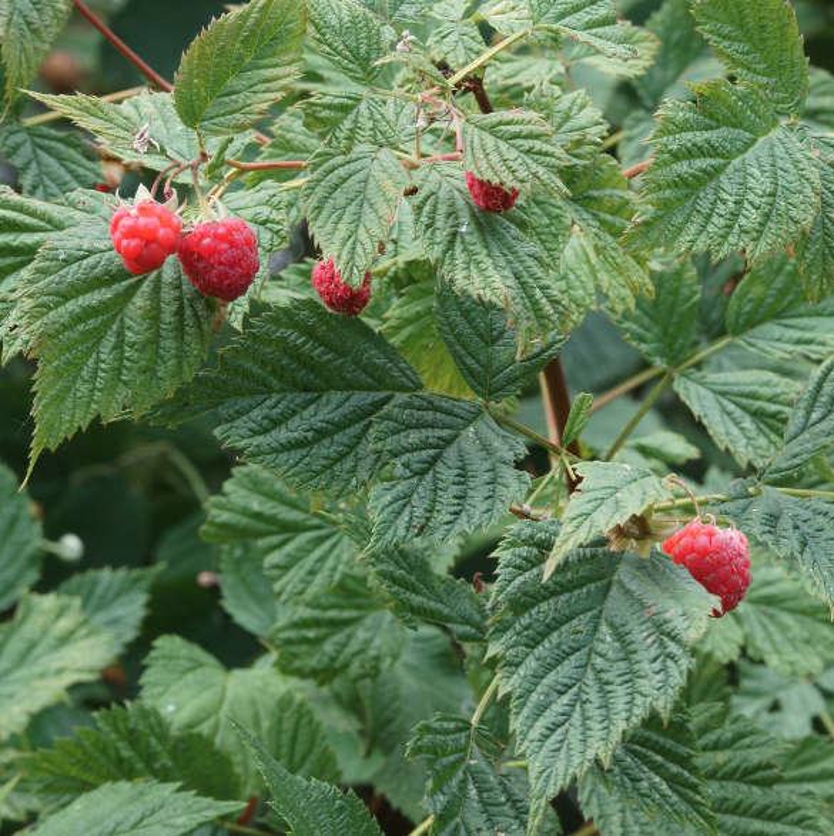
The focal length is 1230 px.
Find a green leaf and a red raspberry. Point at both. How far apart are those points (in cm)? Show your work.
Green leaf: pixel (586, 649), depth ≈ 24.4 cm
Red raspberry: pixel (713, 561), depth ≈ 24.6 cm
Offset across the image ≈ 3.1 cm
Depth offset = 24.6 − 24.4 = 0.2 cm
Total distance = √(offset across the image² + depth offset²) = √(3.1² + 0.2²) = 3.1 cm
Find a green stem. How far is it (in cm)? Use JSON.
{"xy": [639, 414], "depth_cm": 32.3}
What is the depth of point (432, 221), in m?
0.242
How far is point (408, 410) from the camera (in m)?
0.264
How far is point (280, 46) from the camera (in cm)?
25.3
